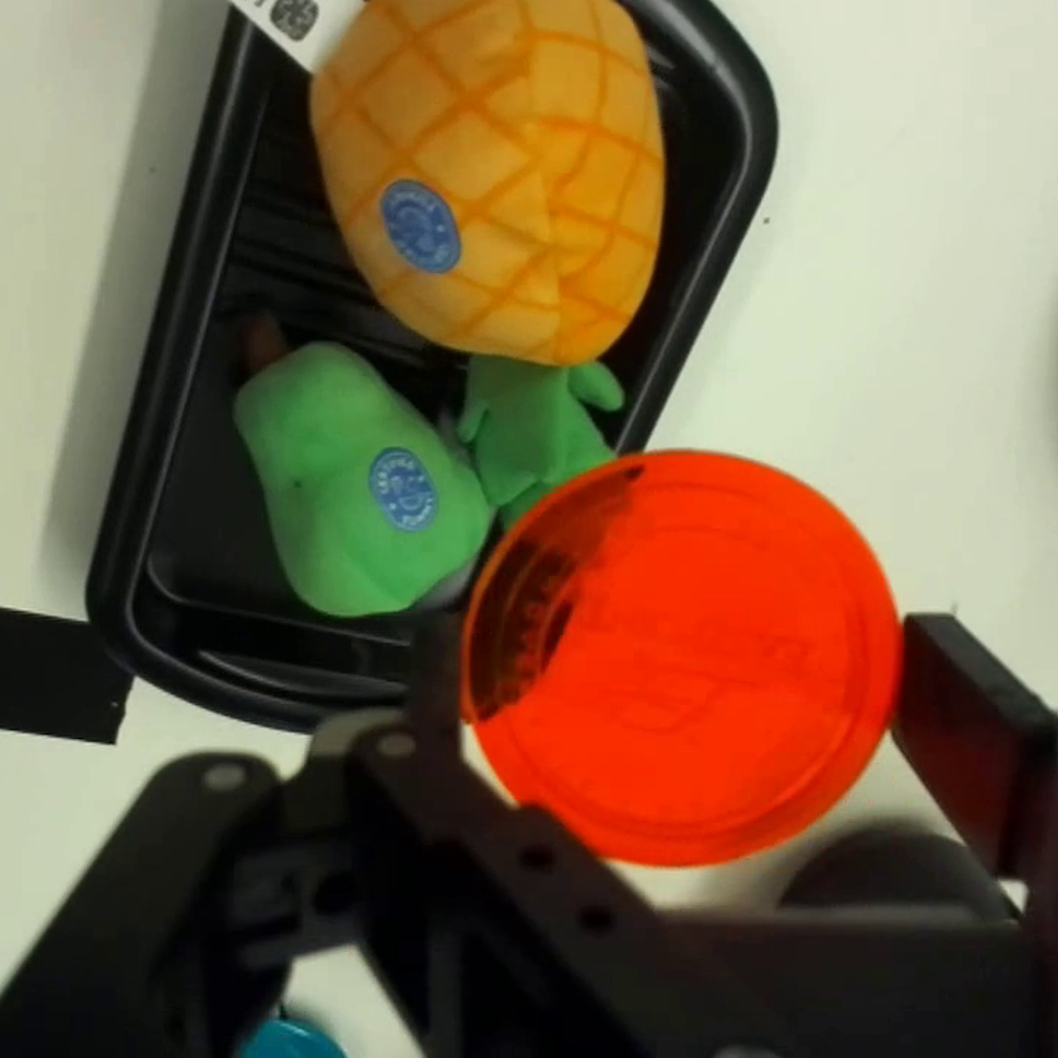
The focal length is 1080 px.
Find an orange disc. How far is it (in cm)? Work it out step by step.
Pixel: (704, 691)
Edges: (506, 535), (859, 777)
Size in pixels = √((859 - 506)² + (777 - 535)²) = 428 px
Physical size ≈ 6.4 cm
Distance from the camera = focal length × physical size / size in pixels = 1080 × 6.4 / 428 = 16.1 cm
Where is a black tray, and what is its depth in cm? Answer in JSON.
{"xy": [190, 545], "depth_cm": 35.1}
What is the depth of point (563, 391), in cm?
29.9
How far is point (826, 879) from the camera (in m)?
0.50
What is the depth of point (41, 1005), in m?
0.08
